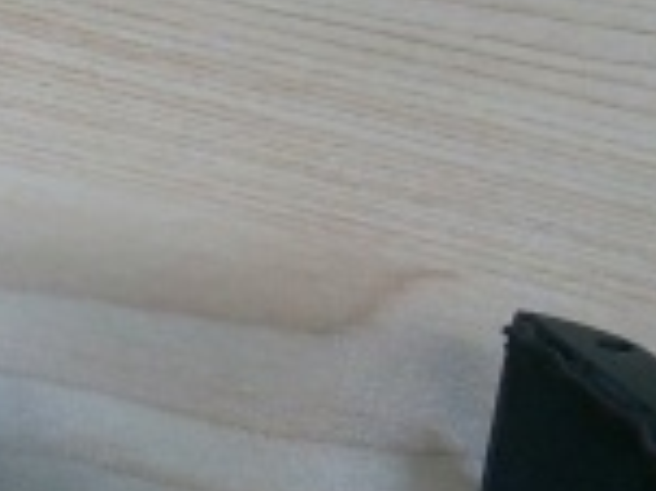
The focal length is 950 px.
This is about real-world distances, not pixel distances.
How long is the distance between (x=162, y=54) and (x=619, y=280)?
0.071 meters

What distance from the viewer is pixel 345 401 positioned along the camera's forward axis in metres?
0.117

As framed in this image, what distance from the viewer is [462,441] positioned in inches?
4.61

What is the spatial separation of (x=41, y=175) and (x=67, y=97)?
0.049ft

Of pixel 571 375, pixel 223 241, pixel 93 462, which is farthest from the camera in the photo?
pixel 223 241

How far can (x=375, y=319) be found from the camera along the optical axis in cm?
12.4

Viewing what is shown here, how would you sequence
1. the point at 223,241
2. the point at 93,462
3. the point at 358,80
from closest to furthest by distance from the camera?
1. the point at 93,462
2. the point at 223,241
3. the point at 358,80

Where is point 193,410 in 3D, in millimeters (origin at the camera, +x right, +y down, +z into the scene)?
(-16, 20, 112)

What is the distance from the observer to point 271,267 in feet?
0.413

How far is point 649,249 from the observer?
0.139 m

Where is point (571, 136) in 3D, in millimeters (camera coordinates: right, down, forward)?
(33, -15, 148)

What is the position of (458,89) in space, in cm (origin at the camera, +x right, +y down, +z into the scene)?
(1.8, -2.3, 15.0)

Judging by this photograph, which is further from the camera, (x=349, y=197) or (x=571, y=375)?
(x=349, y=197)

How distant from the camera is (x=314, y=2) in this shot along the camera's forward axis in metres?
0.155

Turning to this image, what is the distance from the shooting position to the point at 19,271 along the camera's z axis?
11.8 centimetres

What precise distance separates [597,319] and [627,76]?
0.145ft

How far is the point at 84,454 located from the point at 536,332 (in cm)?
5.1

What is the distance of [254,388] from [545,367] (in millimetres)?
39

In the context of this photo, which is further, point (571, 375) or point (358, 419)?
point (358, 419)

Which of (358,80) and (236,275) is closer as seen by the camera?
(236,275)

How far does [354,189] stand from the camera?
136 millimetres

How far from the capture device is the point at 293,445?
4.42 inches
